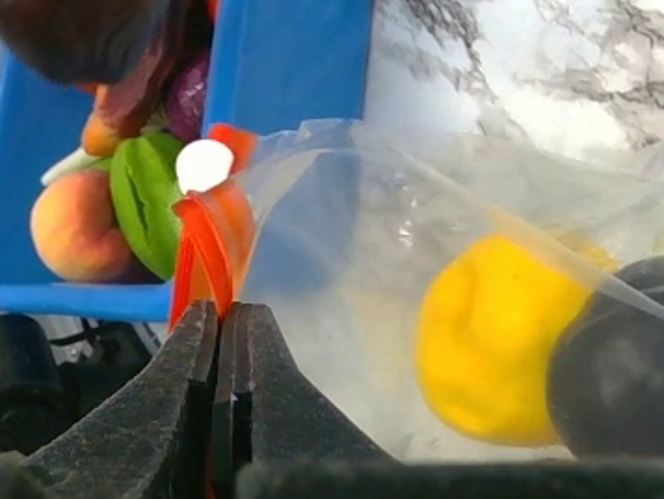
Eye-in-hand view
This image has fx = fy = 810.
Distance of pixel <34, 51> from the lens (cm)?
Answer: Around 25.5 centimetres.
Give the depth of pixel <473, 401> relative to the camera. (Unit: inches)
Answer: Around 10.2 inches.
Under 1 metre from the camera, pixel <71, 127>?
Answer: Yes.
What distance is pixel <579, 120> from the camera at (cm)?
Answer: Around 38.5 centimetres.
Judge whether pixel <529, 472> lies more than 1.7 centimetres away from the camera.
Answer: Yes.
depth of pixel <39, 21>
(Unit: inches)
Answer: Around 9.7 inches.
